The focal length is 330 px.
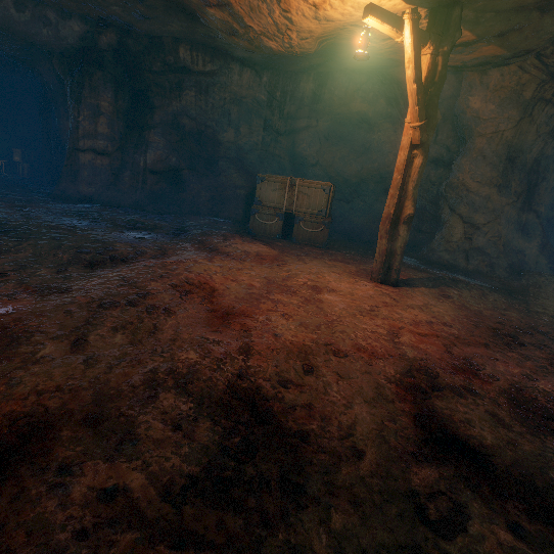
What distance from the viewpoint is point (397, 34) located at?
15.5ft

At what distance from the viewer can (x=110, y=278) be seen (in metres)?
4.06

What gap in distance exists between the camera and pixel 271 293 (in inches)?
185

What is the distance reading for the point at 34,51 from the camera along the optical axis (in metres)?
10.1

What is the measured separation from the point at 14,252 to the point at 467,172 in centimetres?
980

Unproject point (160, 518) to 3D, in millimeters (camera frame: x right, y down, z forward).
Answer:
(-540, 1119, 1599)

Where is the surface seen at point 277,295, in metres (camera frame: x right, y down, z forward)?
(0.01, 0.25, 4.66)

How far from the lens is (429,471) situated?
6.90 ft

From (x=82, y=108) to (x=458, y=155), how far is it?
440 inches

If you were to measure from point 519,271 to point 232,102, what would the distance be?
1043 cm

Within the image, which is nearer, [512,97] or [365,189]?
[512,97]

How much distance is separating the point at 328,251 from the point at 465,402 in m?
5.85

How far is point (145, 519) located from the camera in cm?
159

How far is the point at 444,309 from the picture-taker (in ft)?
17.1

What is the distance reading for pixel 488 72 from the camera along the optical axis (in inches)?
294

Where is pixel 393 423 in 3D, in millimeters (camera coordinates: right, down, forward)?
(861, 1078, 2486)

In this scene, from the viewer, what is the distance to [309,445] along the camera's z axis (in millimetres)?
2191

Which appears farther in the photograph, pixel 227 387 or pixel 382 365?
pixel 382 365

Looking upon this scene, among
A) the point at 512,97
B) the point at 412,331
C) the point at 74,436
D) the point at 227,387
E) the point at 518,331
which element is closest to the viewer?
the point at 74,436

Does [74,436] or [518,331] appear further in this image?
[518,331]

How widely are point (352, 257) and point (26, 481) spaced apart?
7.48 meters

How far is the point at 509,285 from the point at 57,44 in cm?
1365

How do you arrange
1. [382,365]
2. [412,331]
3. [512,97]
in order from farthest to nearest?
[512,97] → [412,331] → [382,365]
